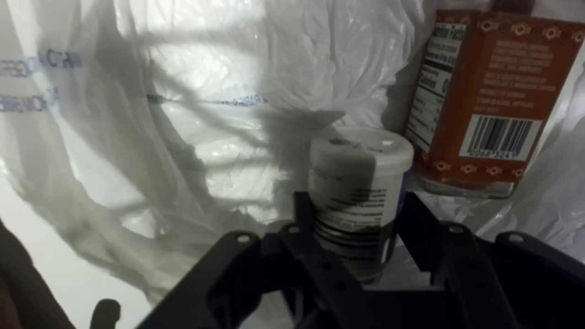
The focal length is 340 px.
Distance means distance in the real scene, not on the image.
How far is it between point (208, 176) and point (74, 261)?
0.107m

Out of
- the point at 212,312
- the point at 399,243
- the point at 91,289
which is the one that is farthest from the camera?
the point at 91,289

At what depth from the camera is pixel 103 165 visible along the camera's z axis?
0.126 meters

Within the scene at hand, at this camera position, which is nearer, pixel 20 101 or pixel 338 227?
pixel 20 101

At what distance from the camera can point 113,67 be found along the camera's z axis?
14.2 cm

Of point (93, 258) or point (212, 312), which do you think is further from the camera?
point (93, 258)

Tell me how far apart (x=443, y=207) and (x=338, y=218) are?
7.0 centimetres

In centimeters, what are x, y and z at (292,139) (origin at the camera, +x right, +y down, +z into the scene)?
(-0.1, -1.4, 16.8)

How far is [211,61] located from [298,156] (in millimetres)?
62

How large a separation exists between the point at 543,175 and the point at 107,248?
197 mm

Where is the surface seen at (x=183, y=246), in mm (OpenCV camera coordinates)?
(-49, 36, 151)

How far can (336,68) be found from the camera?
0.500 ft

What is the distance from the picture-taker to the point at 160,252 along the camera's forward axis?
14.4 centimetres

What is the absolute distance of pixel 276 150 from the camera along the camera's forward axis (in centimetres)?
17.1

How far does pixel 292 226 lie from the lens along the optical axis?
0.126 m

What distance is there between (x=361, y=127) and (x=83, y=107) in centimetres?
11.5

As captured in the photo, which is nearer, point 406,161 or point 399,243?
point 406,161

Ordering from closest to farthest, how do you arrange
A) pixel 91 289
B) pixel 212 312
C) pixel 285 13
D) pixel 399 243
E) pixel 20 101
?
pixel 212 312 → pixel 20 101 → pixel 285 13 → pixel 399 243 → pixel 91 289

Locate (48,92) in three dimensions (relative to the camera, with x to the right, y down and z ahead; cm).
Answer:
(-8.4, -2.5, 11.5)

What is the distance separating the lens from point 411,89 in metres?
0.160

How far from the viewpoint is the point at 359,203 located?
0.139 metres

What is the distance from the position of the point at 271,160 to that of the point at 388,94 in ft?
0.216

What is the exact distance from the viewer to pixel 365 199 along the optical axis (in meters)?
0.138
